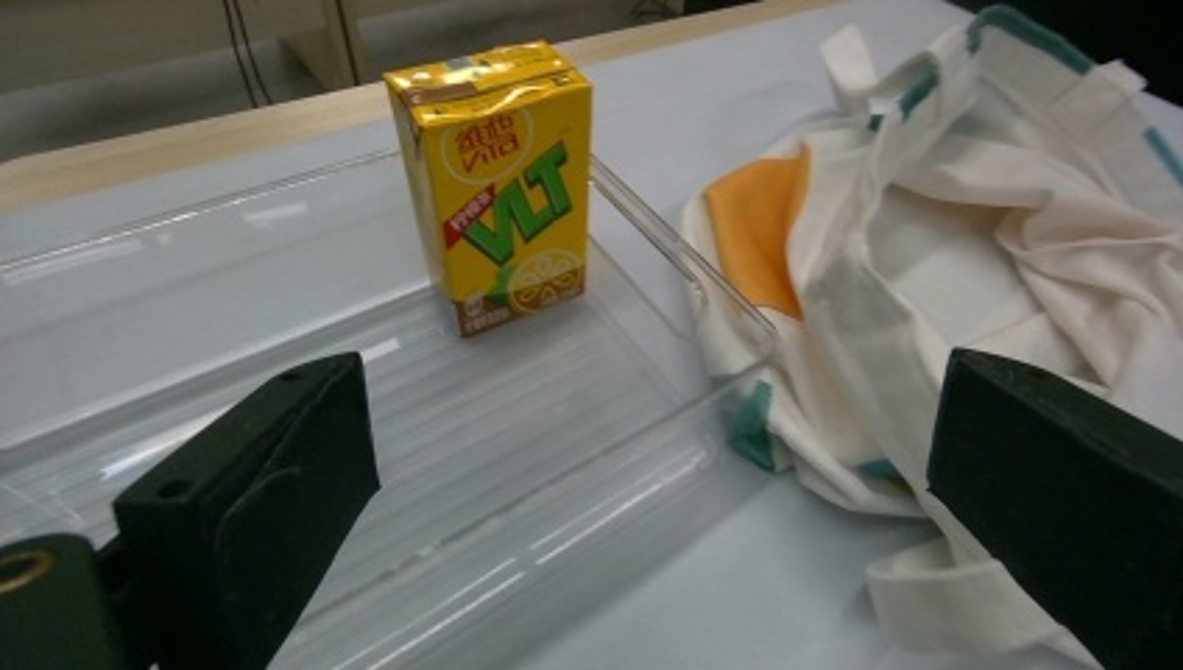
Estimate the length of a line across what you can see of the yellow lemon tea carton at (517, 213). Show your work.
Real size ≈ 11.2 cm
Edge pixels: (482, 54), (538, 307)
Size in pixels = √((538 − 482)² + (307 − 54)²) = 259 px
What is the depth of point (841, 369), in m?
0.219
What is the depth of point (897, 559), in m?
0.226
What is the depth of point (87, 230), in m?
0.308
